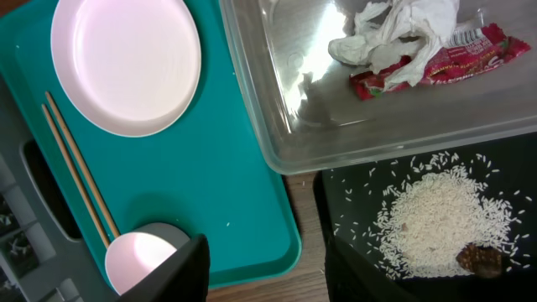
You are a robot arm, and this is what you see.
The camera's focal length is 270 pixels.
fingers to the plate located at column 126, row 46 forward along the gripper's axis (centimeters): 26.6
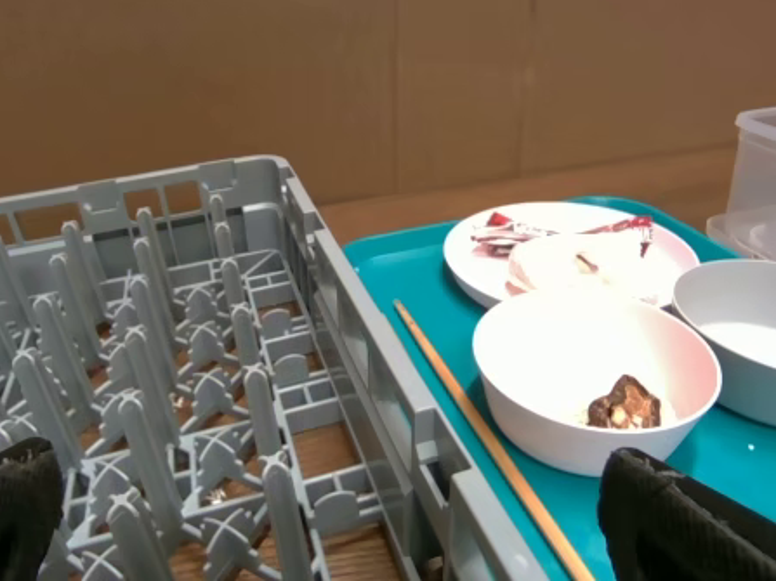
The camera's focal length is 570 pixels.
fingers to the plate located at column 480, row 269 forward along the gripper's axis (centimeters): 33.9
